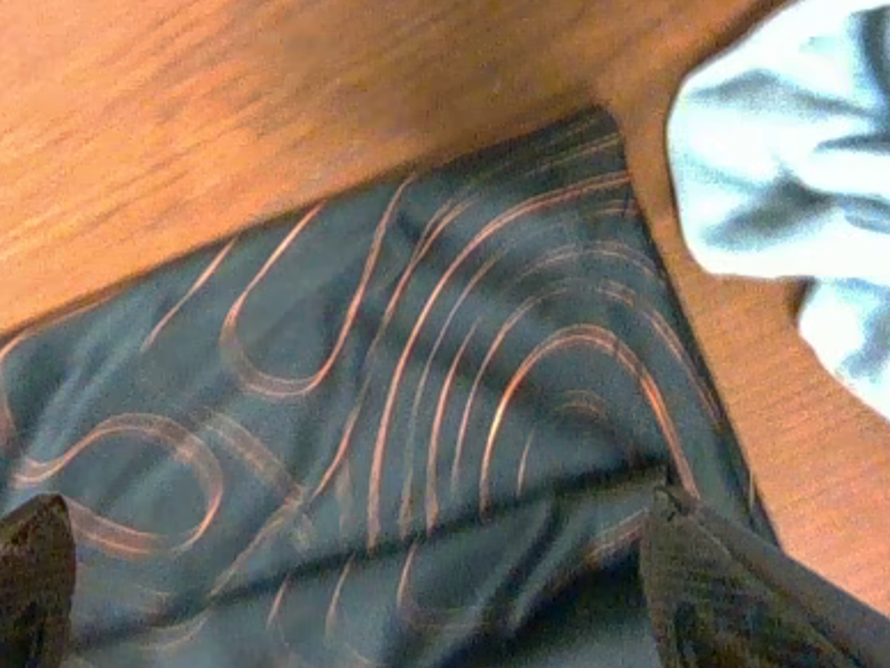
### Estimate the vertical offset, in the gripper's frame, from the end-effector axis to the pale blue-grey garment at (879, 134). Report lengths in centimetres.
Move 2.7 cm up.

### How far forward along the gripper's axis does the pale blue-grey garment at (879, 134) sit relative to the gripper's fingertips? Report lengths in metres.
That'd be 0.115 m.

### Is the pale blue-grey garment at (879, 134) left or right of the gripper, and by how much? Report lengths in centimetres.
I'd say 13.3 cm to the right.

